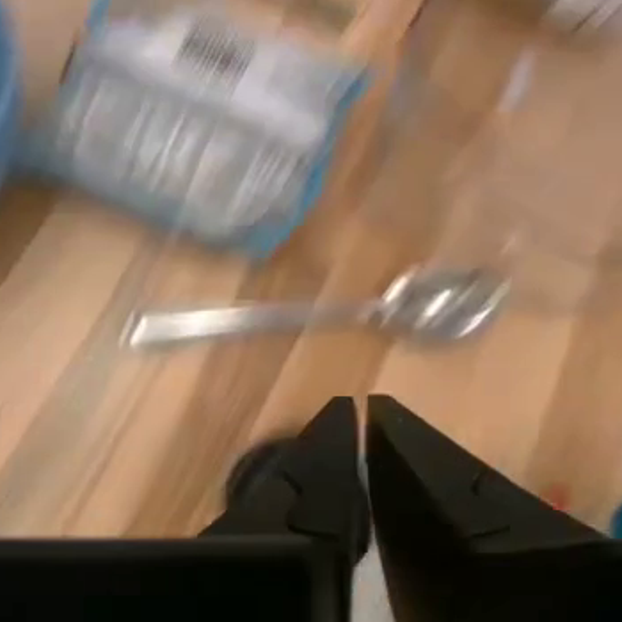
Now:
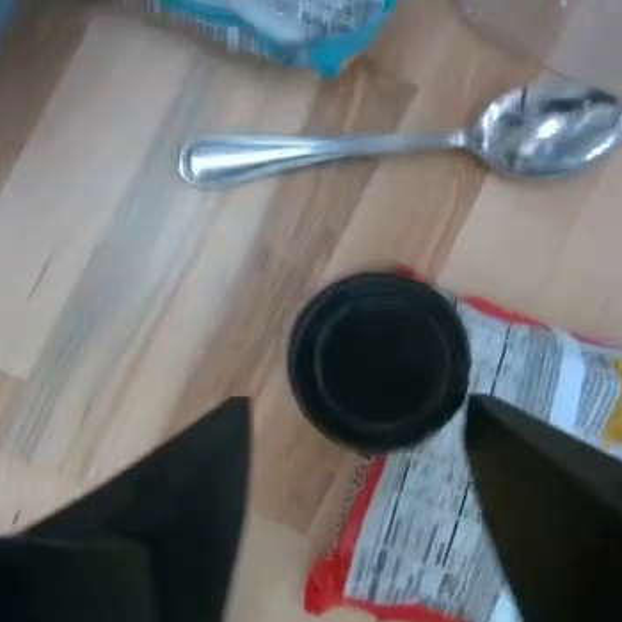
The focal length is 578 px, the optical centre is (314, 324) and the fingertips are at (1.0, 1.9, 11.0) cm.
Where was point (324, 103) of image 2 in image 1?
[252, 283]
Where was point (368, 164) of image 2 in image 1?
[292, 332]
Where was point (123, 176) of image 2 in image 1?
[71, 343]
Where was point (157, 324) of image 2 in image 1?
[96, 477]
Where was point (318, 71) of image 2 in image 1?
[250, 257]
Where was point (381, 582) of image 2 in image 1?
out of view
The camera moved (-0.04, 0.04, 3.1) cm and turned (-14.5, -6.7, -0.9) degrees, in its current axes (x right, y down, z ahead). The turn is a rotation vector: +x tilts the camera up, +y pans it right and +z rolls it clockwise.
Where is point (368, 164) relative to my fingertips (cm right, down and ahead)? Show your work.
In image 1: (292, 332)
Lens distortion: small
With the camera's turn undone = (292, 332) rotated by (14.5, 6.7, 0.9) degrees = (361, 183)
Shift in y = 183 - 164 = 19 px
Pixels from centre = 183 - 324 = -141 px
Depth = (focal length * move down - pixels from centre * move ahead) / shift = (578 * 0.04 - (-141) * 3.1) / 19 = (23.12 - (-437.1)) / 19 = 460.22 / 19 = 24.2 cm
Right of the camera = (x - centre x) * depth / focal length = (368 - 314) * 24.2 / 578 = 2.3 cm
Down from the camera = (y - centre y) * depth / focal length = (164 - 324) * 24.2 / 578 = -6.7 cm
From the fingertips = (right, down, depth) - fingertips = (2.3, -6.7, 24.2) - (1.0, 1.9, 11.0) = (1.3, -8.6, 13.2) cm
Would the fingertips close on that exact spot? no
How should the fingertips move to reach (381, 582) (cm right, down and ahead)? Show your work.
In image 1: out of view, so can't triangulate
Depth ≈ 22.3 cm
Right of the camera = (x - centre x) * depth / focal length = (381 - 314) * 22.3 / 578 = 2.6 cm
Down from the camera = (y - centre y) * depth / focal length = (582 - 324) * 22.3 / 578 = 10.0 cm
From the fingertips = (right, down, depth) - fingertips = (2.6, 10.0, 22.3) - (1.0, 1.9, 11.0) = (1.6, 8.1, 11.3) cm
Would the fingertips close on that exact spot? no
